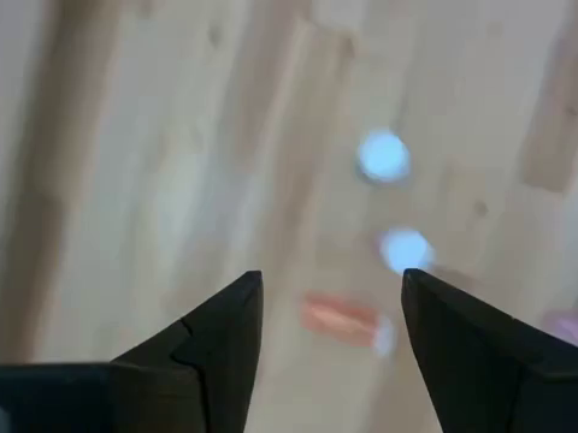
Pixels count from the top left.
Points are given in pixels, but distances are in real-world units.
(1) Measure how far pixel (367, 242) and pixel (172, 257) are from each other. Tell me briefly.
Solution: They're about 149 mm apart.
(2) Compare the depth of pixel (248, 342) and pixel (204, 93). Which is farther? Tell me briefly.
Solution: That's pixel (204, 93).
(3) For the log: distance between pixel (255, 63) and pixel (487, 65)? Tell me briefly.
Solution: I'd say 167 mm.
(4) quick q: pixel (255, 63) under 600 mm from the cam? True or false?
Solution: true
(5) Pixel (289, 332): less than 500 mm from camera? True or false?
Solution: true
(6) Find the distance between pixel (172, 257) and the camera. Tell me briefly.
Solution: Its depth is about 300 mm.
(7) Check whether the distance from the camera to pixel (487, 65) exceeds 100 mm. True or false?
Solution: true
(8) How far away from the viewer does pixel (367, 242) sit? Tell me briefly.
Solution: The camera is 288 mm from pixel (367, 242).
